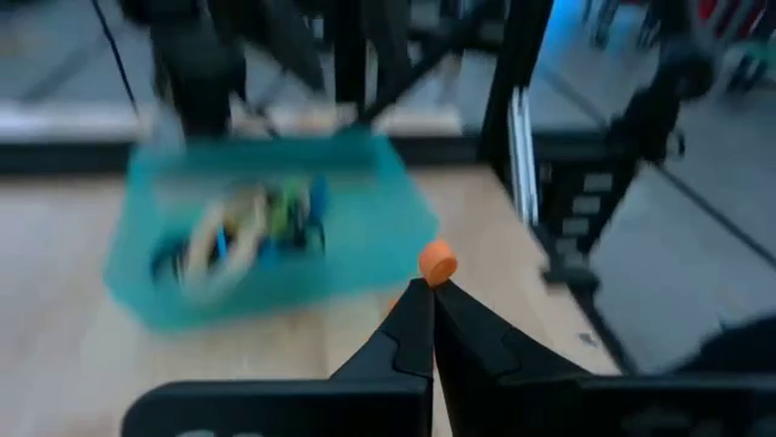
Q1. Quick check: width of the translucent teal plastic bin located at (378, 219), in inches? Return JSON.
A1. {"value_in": 9.9}

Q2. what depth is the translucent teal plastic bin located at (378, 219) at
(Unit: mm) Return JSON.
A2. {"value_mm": 434}

